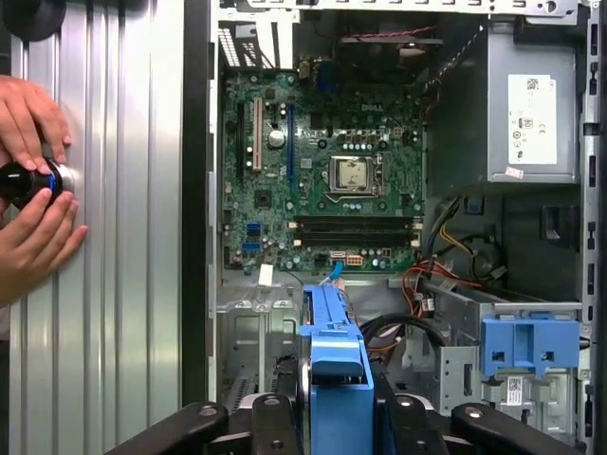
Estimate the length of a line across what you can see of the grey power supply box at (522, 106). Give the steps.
Actual span ≈ 14.9 cm
Endpoints: (432, 110), (575, 104)
Apparent span = √((575 − 432)² + (110 − 104)²) = 143 px
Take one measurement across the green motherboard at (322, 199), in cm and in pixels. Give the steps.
Actual span ≈ 21.6 cm
Endpoints: (322, 93), (322, 270)
Apparent span = 270 − 93 = 177 px
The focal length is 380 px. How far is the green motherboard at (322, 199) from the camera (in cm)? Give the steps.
Distance = focal length × actual span ÷ apparent span = 380 × 21.6 ÷ 177 = 46.4 cm
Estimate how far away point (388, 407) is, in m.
0.108
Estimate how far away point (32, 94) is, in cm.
43.5
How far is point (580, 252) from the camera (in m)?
0.317
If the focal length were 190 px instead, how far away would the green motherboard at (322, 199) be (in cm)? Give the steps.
Distance = focal length × actual span ÷ apparent span = 190 × 21.6 ÷ 177 = 23.2 cm
